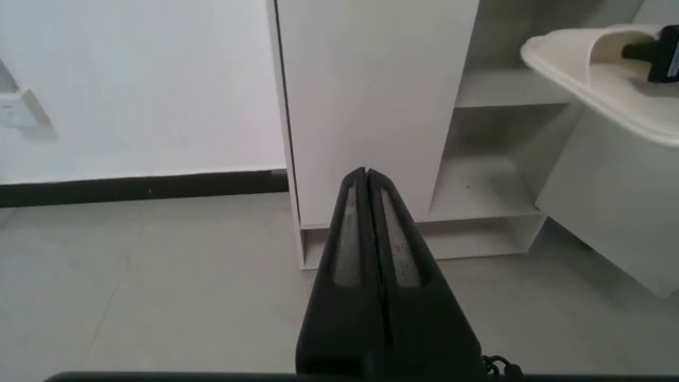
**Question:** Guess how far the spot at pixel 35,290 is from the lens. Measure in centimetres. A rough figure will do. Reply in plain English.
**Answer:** Relative to the camera, the spot at pixel 35,290 sits at a depth of 60 cm.

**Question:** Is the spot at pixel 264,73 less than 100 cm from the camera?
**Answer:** yes

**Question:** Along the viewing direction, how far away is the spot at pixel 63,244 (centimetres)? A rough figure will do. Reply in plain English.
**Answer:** The distance from the camera to the spot at pixel 63,244 is 66 cm.

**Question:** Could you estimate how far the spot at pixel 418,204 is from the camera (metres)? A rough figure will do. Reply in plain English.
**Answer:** The range from the camera to the spot at pixel 418,204 is 0.54 m.

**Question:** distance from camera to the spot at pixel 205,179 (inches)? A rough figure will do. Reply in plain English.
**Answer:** Relative to the camera, the spot at pixel 205,179 sits at a depth of 28 in.

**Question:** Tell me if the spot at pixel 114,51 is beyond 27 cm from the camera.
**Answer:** yes

